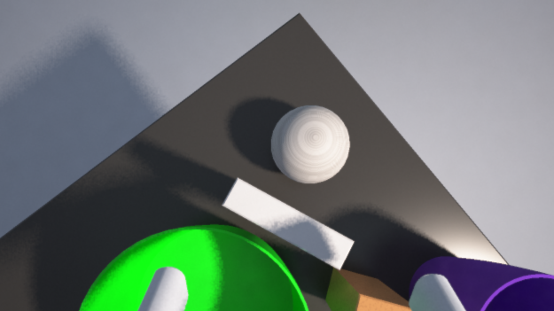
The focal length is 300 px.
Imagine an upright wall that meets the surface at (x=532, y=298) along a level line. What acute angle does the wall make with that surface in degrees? 5
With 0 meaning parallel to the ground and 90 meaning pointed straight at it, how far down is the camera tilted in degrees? 82
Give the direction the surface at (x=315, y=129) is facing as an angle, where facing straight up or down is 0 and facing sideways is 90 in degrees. 10
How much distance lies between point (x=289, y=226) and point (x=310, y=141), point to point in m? 0.066
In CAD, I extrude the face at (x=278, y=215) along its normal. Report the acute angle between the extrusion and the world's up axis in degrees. 0
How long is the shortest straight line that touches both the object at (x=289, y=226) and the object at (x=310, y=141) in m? 0.019
